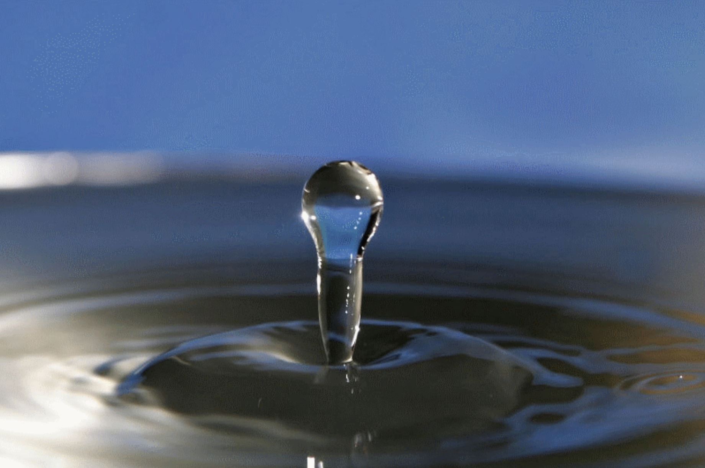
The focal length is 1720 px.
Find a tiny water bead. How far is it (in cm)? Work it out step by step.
Pixel: (341, 247)
Edges: (336, 364), (343, 160)
Size in pixels = √((343 − 336)² + (364 − 160)²) = 204 px
Actual size ≈ 1.4 cm
Distance = focal length × actual size ÷ size in pixels = 1720 × 1.4 ÷ 204 = 11.8 cm
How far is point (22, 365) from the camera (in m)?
0.122
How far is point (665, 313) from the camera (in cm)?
14.0
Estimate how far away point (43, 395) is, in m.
0.115
